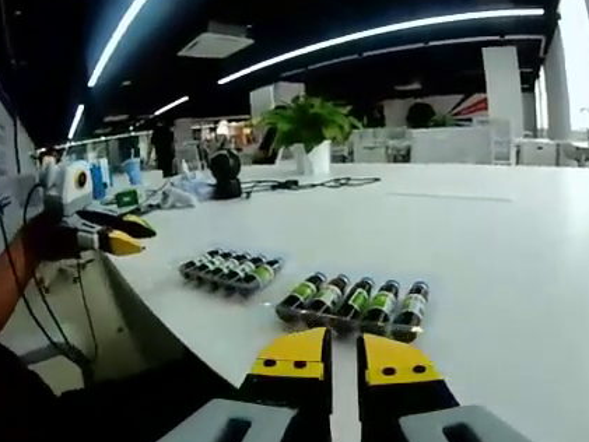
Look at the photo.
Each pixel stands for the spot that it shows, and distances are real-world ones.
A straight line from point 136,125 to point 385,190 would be 271 inches long.
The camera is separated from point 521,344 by 6 inches.
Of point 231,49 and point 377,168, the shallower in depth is point 377,168.
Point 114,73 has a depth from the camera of 173 inches.
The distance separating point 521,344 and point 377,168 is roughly 41 inches.
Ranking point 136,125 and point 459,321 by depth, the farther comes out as point 136,125.
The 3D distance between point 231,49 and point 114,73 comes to 100 inches.
